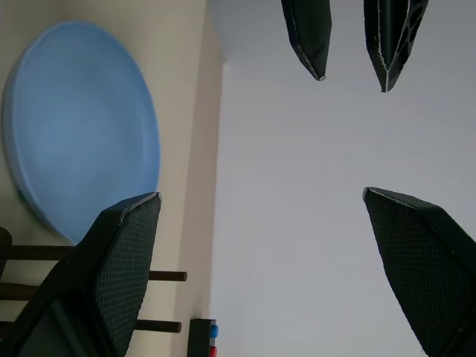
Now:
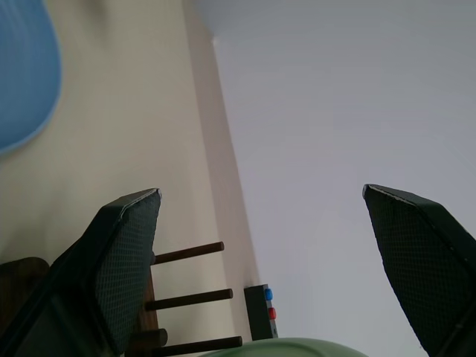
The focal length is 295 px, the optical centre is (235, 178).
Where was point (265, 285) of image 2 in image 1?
[213, 321]
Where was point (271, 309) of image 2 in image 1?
[212, 348]
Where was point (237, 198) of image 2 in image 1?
[207, 225]
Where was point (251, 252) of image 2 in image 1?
[206, 282]
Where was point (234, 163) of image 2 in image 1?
[213, 189]
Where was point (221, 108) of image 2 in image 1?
[214, 132]
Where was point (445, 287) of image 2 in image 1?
on the gripper
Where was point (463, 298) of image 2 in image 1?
on the gripper
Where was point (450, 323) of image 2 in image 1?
on the gripper
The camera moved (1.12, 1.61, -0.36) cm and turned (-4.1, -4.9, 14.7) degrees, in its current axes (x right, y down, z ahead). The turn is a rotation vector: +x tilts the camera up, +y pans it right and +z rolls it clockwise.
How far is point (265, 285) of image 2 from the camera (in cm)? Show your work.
In image 1: (213, 321)
Lens distortion: small
Without the rotation = (213, 321) rotated by (4.1, 4.9, -14.7) degrees = (272, 294)
Parallax in y = 294 − 285 = 9 px, too small to triangulate
Depth ≈ 55.2 cm
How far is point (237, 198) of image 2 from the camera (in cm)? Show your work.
In image 1: (207, 225)
Lens distortion: small
Without the rotation = (207, 225) rotated by (4.1, 4.9, -14.7) degrees = (242, 206)
Parallax in y = 206 − 198 = 8 px, too small to triangulate
Depth ≈ 67.0 cm
